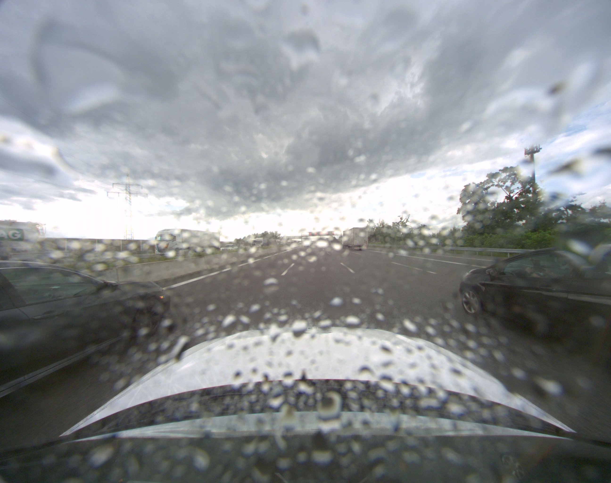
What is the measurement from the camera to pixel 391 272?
11.3 m

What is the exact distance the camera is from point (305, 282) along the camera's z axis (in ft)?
29.3

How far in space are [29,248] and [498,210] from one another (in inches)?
1864

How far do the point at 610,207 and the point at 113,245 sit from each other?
70030 millimetres

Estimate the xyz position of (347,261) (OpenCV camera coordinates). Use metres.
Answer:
(2.98, 1.67, 17.96)

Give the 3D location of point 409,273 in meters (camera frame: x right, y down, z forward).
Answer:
(4.66, 1.56, 10.70)

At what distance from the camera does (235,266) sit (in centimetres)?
1574

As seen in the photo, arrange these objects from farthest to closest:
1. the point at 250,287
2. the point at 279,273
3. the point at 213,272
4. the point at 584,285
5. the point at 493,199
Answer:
the point at 493,199 > the point at 213,272 > the point at 279,273 > the point at 250,287 > the point at 584,285

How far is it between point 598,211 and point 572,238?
42.7ft

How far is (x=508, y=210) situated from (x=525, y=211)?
3.39 metres

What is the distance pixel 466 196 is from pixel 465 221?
498cm

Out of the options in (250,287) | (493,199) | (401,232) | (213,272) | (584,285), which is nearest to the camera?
(584,285)

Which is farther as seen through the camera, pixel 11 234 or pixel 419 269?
pixel 11 234

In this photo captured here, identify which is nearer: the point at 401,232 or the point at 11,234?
the point at 11,234

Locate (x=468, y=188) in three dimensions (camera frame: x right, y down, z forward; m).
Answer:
(24.43, -7.92, 35.30)

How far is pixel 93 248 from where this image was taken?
127 feet

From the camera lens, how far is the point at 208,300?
6.27 metres

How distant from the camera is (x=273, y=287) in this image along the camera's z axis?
8.05m

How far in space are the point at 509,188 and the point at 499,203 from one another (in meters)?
2.79

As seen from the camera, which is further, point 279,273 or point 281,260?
point 281,260

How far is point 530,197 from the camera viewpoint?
1328 inches

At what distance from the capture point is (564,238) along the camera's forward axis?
18.1 m

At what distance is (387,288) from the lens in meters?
7.54
